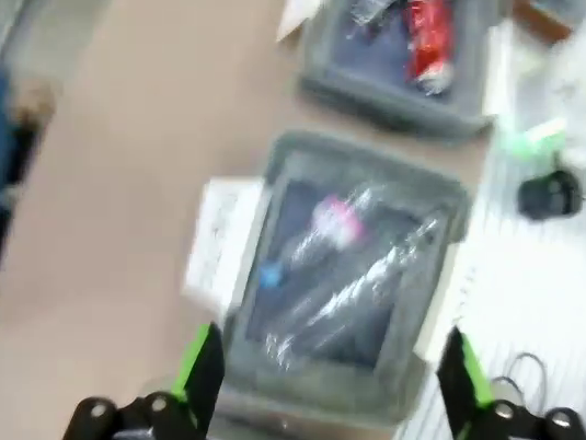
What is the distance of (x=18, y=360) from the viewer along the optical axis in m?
0.449

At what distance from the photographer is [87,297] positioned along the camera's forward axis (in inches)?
18.20

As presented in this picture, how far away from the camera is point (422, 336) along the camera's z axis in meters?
0.400

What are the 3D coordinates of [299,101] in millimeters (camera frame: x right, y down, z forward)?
(8, -152, 495)

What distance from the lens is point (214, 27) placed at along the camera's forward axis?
50.7cm

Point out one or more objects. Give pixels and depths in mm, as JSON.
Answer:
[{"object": "red can", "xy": [428, 30], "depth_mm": 464}]

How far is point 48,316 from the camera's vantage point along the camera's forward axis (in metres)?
0.458

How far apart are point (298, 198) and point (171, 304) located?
0.202 m

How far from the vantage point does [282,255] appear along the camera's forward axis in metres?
0.467

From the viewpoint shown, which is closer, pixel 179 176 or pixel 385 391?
pixel 385 391

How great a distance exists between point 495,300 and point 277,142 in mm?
469

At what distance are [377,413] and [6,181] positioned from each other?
646 millimetres

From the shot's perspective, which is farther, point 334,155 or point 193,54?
point 193,54

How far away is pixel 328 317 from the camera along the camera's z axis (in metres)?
0.459

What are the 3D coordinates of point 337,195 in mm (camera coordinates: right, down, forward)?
(54, -30, 475)

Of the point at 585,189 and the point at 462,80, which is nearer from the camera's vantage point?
the point at 462,80

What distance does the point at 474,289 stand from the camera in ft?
1.990

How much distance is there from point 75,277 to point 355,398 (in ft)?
1.256
